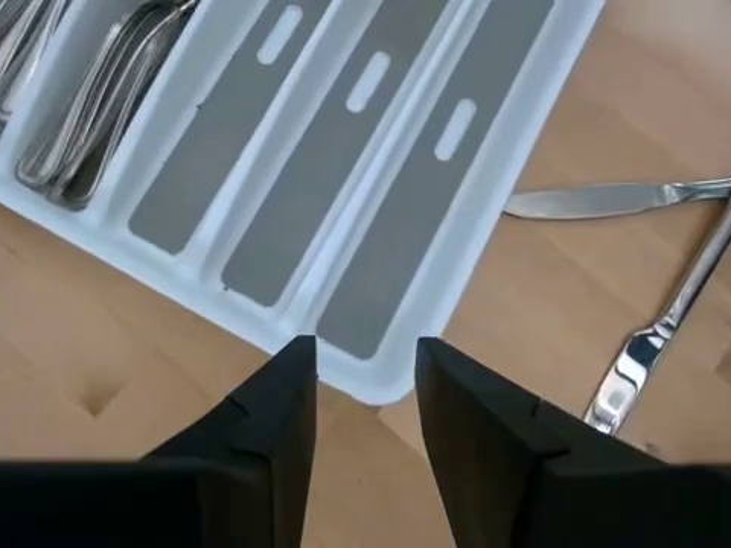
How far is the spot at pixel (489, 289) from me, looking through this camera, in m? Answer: 0.290 m
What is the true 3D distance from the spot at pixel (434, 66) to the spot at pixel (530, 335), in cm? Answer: 16.8 cm
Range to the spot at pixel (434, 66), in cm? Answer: 29.9 cm
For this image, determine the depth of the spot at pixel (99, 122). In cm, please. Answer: 25.4 cm
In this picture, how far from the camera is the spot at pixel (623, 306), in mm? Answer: 298 mm
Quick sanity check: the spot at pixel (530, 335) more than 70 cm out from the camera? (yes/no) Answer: No
